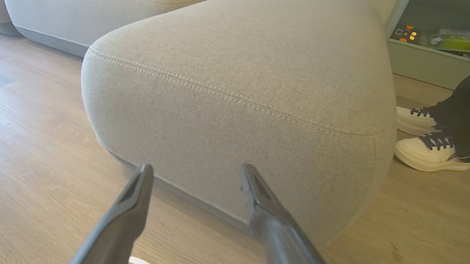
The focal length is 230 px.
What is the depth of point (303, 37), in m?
0.396
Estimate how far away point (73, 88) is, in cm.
93.5
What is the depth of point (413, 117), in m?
0.805
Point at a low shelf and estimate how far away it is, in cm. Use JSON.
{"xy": [439, 54], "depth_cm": 108.9}
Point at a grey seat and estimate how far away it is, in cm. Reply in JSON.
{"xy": [241, 77], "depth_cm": 31.8}
